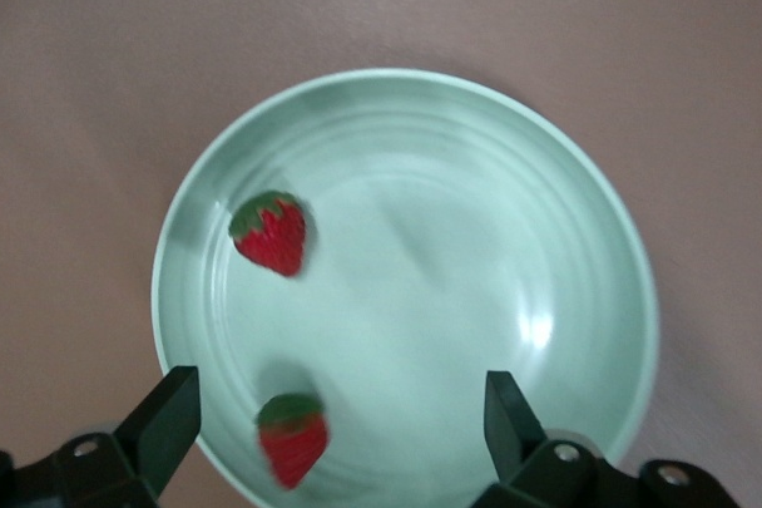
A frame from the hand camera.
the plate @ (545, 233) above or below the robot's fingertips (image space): above
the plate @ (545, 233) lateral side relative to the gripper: right
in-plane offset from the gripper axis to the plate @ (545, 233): right: 79 millimeters, up: 51 millimeters
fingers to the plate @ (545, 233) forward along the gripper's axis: 36 millimeters
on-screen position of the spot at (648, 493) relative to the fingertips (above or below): below
